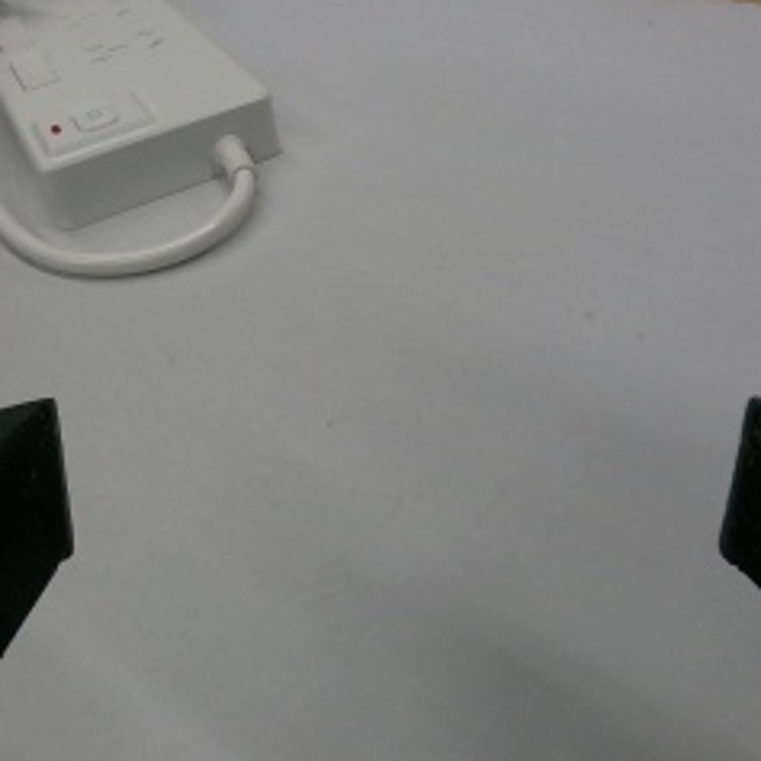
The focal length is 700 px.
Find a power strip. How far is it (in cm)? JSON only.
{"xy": [123, 94], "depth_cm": 25.6}
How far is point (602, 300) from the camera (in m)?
0.20
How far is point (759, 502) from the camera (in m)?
0.09
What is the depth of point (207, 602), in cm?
14.7
